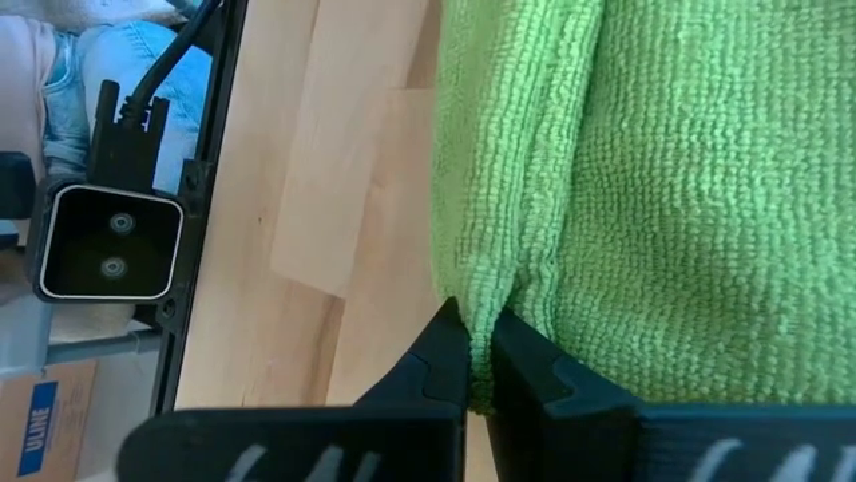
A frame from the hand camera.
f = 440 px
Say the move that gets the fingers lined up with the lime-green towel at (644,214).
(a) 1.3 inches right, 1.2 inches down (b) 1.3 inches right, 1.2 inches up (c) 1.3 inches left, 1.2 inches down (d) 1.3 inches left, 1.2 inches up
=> (b)
